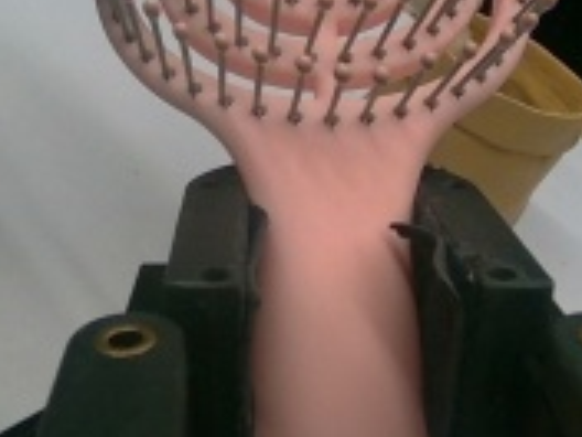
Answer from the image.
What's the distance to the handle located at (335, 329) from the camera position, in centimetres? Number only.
8.6
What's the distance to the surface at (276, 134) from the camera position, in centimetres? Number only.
9.2
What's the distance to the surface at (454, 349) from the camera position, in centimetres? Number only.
7.7
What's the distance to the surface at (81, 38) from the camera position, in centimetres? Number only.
33.4
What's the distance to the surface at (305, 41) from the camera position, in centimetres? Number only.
9.1
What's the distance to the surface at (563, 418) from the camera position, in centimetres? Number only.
6.7
